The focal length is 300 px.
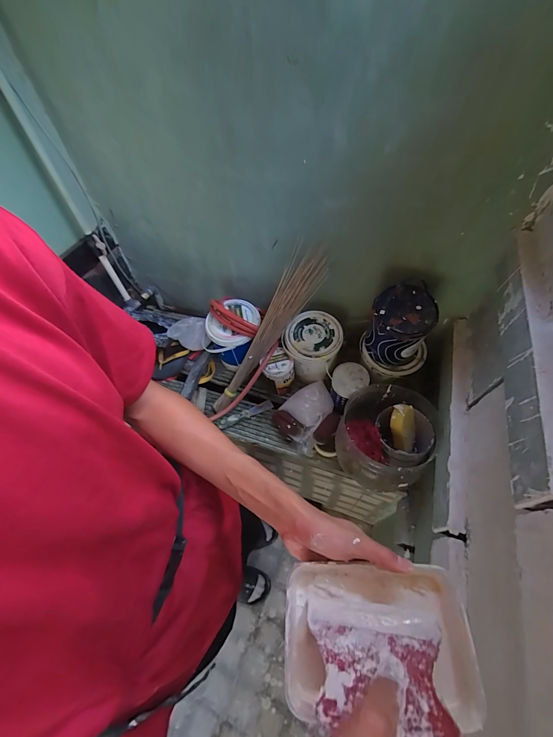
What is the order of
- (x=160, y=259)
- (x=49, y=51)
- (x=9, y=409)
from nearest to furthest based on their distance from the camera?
(x=9, y=409), (x=49, y=51), (x=160, y=259)

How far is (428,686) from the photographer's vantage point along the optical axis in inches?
9.30

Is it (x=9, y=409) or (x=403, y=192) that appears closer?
(x=9, y=409)

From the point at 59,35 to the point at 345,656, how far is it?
1.098 meters

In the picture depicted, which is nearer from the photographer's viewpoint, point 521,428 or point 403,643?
point 403,643

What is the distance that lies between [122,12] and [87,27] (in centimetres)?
9.0

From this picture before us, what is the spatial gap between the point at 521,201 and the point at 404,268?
0.268m

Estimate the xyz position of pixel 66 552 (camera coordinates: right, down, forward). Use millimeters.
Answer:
(-141, 123, 203)

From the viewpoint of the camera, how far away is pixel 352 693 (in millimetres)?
236

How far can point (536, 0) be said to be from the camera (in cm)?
36.9

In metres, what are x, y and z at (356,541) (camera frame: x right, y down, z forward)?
(0.080, 0.174, 0.303)

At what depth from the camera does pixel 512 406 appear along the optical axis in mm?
474

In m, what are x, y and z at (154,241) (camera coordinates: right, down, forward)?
(-0.396, -0.412, 0.985)

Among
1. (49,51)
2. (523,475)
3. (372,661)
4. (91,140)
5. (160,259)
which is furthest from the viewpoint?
(160,259)

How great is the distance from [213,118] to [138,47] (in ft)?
0.565

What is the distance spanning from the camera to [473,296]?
0.781 meters

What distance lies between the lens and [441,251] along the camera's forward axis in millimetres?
736

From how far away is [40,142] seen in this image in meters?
0.727

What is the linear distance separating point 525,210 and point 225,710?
1612 millimetres

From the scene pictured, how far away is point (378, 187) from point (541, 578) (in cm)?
72.7

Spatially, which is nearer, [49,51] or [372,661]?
[372,661]

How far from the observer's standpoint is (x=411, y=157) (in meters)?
0.598

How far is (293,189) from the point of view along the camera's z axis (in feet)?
2.427
